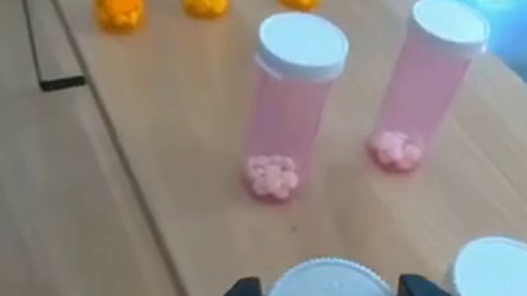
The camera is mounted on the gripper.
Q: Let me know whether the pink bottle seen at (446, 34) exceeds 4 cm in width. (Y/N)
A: N
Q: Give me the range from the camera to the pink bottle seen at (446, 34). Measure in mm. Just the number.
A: 178
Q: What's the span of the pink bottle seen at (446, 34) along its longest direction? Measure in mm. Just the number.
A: 65
